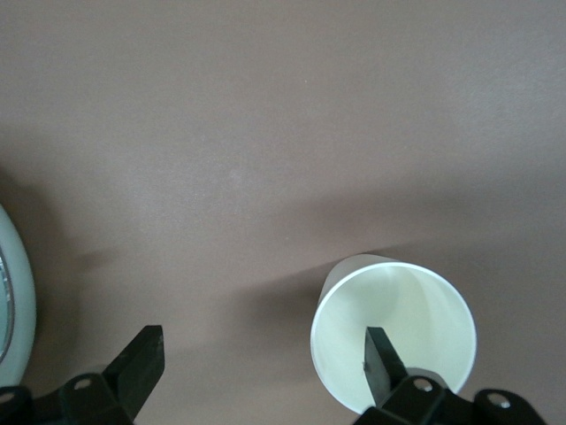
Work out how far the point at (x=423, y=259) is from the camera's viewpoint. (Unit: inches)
Along the camera's viewing axis, the point at (x=423, y=259) is 9.3 inches out.
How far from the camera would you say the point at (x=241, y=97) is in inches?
Relative to the camera, the point at (x=241, y=97) sits at a depth of 9.4 inches.
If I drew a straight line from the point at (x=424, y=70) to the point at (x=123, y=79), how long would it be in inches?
As the crow flies, the point at (x=424, y=70) to the point at (x=123, y=79) is 8.3 inches.
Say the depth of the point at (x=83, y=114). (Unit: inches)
In this image, the depth of the point at (x=83, y=114) is roughly 9.7 inches.
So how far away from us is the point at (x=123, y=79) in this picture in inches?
The distance from the camera to the point at (x=123, y=79) is 9.5 inches.
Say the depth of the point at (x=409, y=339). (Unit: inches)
The depth of the point at (x=409, y=339) is 8.4 inches.
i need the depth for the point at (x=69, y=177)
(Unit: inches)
Looking through the camera, the point at (x=69, y=177) is about 9.8 inches away.
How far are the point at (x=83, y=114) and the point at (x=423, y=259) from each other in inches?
The point at (x=83, y=114) and the point at (x=423, y=259) sit about 10.3 inches from each other.
